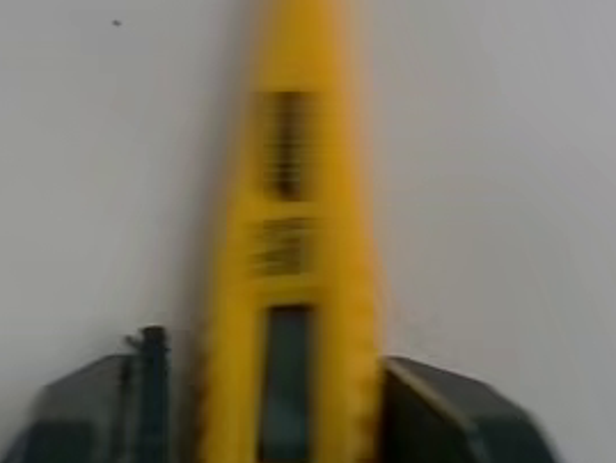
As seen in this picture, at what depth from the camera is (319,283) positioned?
0.302 feet

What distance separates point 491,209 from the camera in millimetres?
102

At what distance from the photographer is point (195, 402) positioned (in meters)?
0.095

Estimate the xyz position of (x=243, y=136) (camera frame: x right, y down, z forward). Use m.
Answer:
(-0.007, -0.010, 0.099)

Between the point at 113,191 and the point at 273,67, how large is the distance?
0.073 ft

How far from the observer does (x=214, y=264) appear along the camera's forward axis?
0.314 ft

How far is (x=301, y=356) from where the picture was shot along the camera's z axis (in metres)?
0.088

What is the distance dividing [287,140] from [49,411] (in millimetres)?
40

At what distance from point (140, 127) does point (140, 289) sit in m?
0.019

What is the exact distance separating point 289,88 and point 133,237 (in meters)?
0.023

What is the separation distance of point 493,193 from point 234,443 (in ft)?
0.133

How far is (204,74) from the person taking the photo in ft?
0.346

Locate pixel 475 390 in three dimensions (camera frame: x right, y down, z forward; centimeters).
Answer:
(1.5, 1.5, 8.4)

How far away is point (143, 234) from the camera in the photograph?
0.099 m

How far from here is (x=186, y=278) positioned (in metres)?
0.097

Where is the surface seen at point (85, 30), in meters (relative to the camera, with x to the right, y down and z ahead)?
(-0.026, -0.023, 0.108)

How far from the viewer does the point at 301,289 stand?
0.092m

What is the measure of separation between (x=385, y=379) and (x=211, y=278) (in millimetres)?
21
